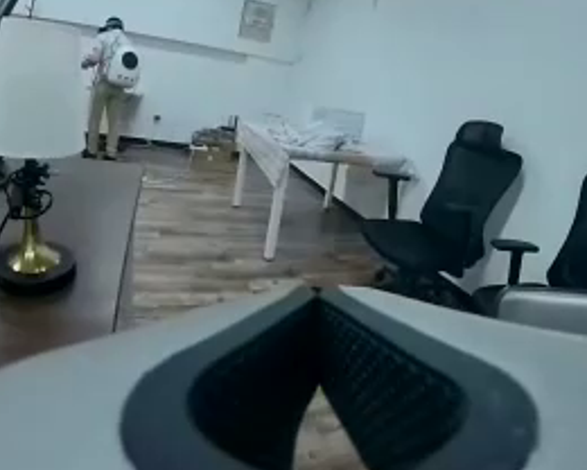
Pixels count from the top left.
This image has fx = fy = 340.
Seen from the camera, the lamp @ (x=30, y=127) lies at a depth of one foot.
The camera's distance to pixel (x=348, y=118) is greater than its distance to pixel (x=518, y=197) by two feet.
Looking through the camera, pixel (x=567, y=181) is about four feet away.
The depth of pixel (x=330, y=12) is eleven feet.
